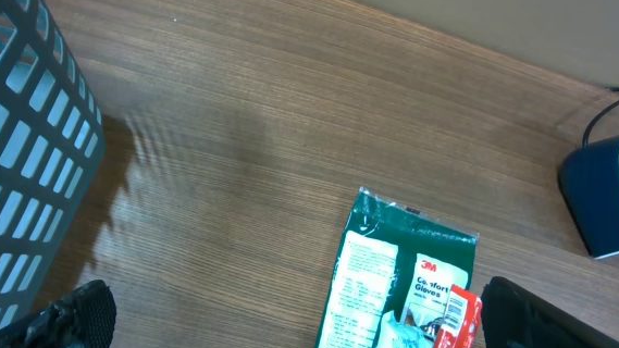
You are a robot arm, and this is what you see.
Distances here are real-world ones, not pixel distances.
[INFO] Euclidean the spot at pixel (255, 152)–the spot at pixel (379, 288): 180 millimeters
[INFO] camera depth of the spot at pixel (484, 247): 377 millimeters
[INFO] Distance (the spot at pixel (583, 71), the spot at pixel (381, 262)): 374 millimeters
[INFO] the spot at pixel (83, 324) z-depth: 76 millimeters
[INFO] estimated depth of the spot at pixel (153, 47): 379 millimeters
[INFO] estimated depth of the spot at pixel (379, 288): 329 millimeters
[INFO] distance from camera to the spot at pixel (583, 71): 456 millimeters
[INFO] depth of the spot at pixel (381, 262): 338 millimeters
